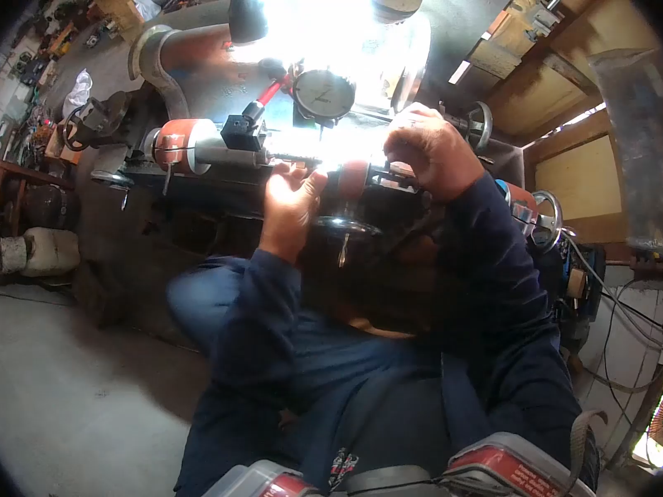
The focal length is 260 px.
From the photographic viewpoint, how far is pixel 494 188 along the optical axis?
24.1cm

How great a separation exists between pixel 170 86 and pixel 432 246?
0.79 m

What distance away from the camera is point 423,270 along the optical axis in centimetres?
70.4

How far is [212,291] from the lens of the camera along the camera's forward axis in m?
0.36

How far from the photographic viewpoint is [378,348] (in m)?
0.41

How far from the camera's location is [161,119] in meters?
0.45

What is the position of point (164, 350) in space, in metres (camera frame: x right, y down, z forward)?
(-0.710, 0.428, 0.850)

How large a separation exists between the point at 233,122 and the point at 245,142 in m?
0.03

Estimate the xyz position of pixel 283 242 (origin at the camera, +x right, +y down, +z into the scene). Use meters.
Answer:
(-0.060, -0.007, 0.315)

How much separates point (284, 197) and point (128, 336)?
115.0cm

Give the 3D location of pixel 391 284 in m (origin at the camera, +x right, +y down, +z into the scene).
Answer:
(0.181, 0.110, 0.758)

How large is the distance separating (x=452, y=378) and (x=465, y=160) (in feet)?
0.82

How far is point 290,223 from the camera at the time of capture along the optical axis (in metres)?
0.31

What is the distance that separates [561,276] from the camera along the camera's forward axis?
1.666 feet

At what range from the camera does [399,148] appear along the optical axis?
257 mm

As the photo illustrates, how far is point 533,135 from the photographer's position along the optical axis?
922 mm

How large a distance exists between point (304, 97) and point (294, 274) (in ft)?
0.77
